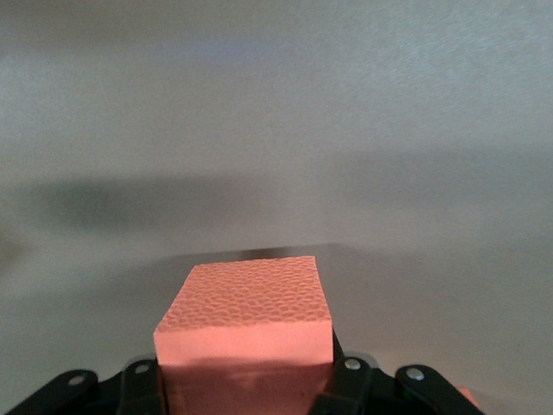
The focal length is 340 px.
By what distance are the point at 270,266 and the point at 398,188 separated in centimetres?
9.0

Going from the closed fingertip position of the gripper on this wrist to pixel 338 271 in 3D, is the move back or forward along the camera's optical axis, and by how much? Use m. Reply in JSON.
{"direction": "forward", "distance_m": 0.042}

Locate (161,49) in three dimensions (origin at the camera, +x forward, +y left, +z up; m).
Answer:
(0.177, 0.063, 0.085)

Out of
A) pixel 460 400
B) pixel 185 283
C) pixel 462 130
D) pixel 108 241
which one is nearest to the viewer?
pixel 460 400

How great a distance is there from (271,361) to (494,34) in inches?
7.54

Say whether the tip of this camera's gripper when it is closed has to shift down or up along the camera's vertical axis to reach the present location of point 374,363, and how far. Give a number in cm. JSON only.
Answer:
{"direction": "down", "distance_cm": 4.3}

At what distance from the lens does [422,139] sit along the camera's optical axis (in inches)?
7.30

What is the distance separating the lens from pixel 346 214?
7.75 inches

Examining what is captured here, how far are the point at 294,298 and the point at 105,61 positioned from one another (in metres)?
0.16

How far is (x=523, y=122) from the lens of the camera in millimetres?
181

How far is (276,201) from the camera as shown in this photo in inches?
7.71

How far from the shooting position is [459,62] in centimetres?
17.5

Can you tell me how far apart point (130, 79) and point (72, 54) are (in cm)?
3.3

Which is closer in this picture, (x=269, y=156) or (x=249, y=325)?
(x=249, y=325)

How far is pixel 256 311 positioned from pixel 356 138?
0.12 metres

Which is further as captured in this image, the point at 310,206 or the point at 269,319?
the point at 310,206

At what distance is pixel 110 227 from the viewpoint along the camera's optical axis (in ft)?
0.66

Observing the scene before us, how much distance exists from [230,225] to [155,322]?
85mm

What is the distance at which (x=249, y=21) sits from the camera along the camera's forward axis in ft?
0.57

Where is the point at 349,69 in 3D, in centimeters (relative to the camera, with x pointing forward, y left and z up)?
(17.8, -3.8, 7.4)

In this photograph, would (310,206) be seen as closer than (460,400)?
No

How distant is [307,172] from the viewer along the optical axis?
191 millimetres

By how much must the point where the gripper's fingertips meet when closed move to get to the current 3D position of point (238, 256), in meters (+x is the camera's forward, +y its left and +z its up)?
(0.041, 0.014, 0.031)

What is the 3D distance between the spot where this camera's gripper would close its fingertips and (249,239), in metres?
0.06

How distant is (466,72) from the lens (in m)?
0.18

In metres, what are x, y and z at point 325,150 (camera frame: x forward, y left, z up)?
(0.188, -0.026, 0.033)

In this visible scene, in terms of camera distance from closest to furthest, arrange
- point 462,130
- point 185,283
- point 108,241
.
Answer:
point 185,283, point 462,130, point 108,241
